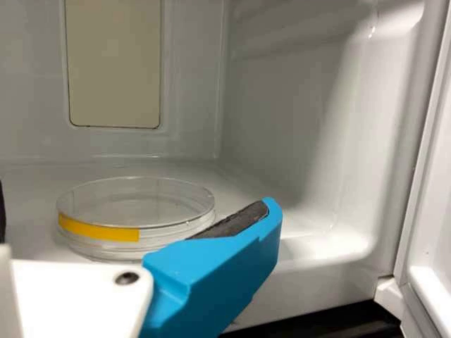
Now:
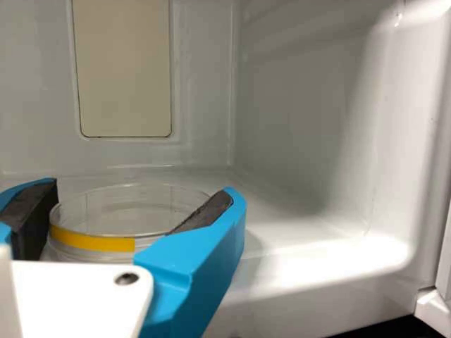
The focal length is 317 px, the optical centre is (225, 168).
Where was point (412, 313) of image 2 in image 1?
[372, 297]
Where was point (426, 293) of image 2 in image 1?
[385, 281]
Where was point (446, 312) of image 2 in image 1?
[400, 297]
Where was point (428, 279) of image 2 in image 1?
[387, 268]
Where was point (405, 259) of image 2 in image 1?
[368, 249]
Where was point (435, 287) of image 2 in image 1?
[392, 275]
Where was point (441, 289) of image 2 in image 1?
[398, 276]
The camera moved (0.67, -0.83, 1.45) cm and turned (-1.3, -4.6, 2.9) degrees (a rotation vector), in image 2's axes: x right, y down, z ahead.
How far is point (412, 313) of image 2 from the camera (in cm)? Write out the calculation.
In image 1: (372, 297)
Lens distortion: small
Corrected for the turn = (372, 297) rotated by (1.3, 4.6, -2.9) degrees = (409, 286)
Parallax in y = 286 - 313 = -27 px
Pixels from centre = 286 - 168 = 118 px
Depth = (focal length * move down - pixels from centre * move ahead) / parallax = (317 * (-0.83) - 118 * 1.45) / (-27) = (-263.11 - 171.1) / (-27) = -434.21 / (-27) = 16.1 cm
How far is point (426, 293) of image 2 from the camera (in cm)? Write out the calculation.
In image 1: (385, 281)
Lens distortion: small
Corrected for the turn = (385, 281) rotated by (1.3, 4.6, -2.9) degrees = (423, 269)
Parallax in y = 269 - 293 = -24 px
Pixels from centre = 269 - 168 = 101 px
Depth = (focal length * move down - pixels from centre * move ahead) / parallax = (317 * (-0.83) - 101 * 1.45) / (-24) = (-263.11 - 146.45) / (-24) = -409.56 / (-24) = 17.1 cm
